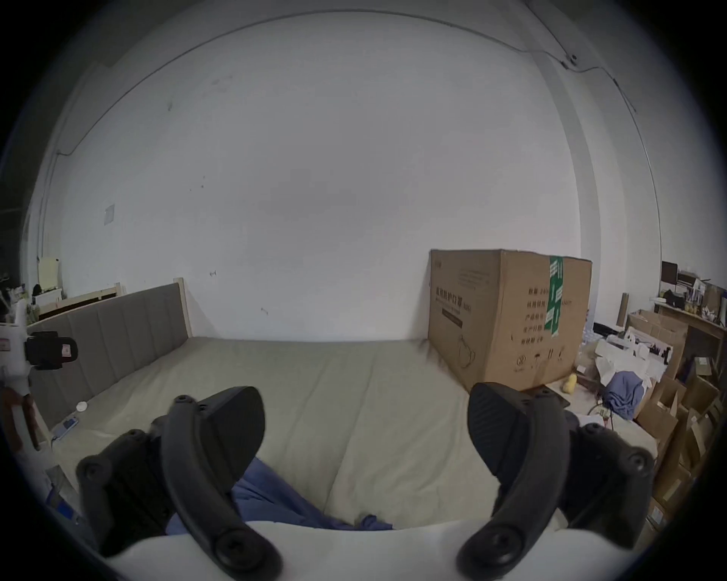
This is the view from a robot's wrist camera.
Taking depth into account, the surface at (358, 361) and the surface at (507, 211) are 1.237 m apart.
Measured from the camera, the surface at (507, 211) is 1.093 m away.
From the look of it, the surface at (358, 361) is 0.930 m from the camera.
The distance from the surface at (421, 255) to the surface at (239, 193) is 1.087 m.
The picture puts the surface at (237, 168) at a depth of 0.986 m.
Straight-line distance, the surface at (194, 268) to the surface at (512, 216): 2.023 m.
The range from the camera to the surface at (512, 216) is 1.100 m.
